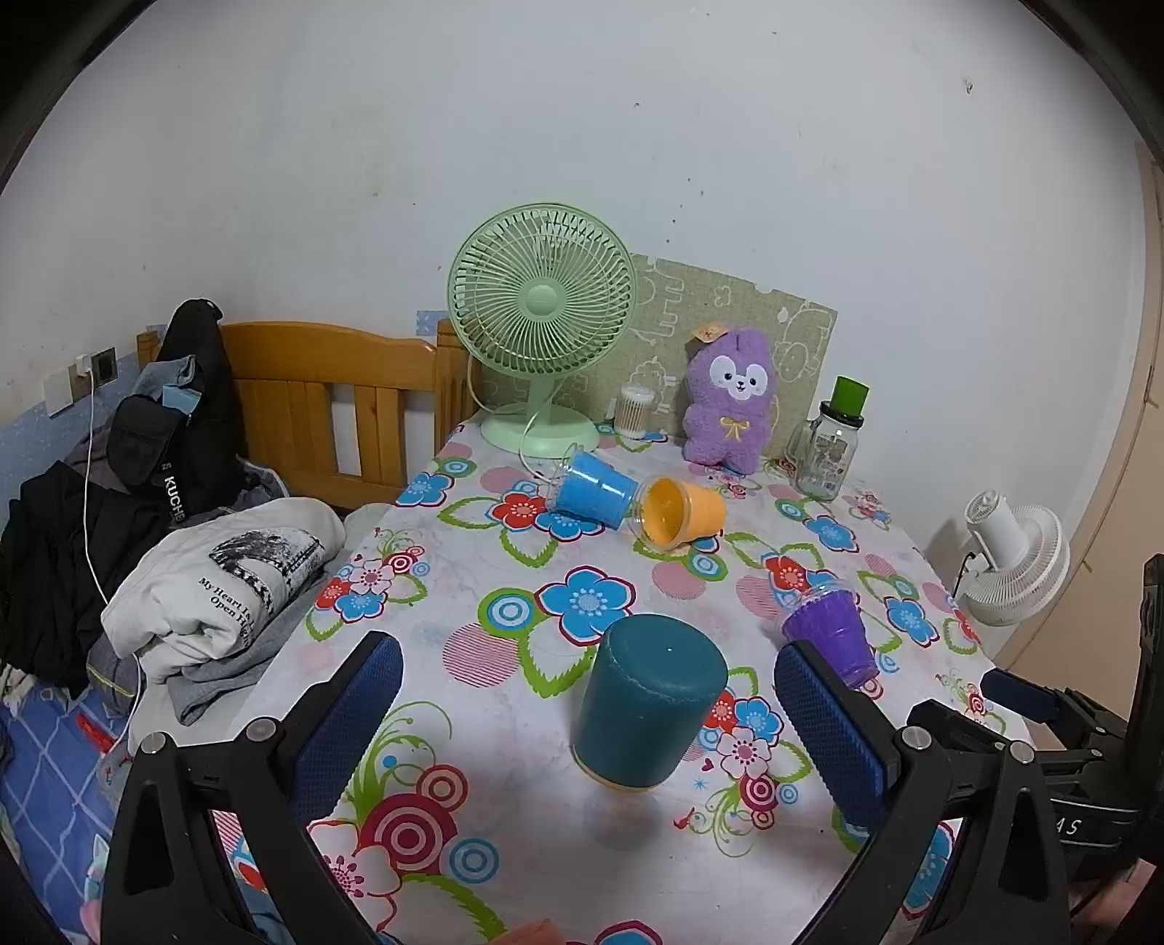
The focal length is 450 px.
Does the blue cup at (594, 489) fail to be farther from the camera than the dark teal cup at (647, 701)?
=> no
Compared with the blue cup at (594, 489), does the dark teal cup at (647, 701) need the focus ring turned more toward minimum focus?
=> yes
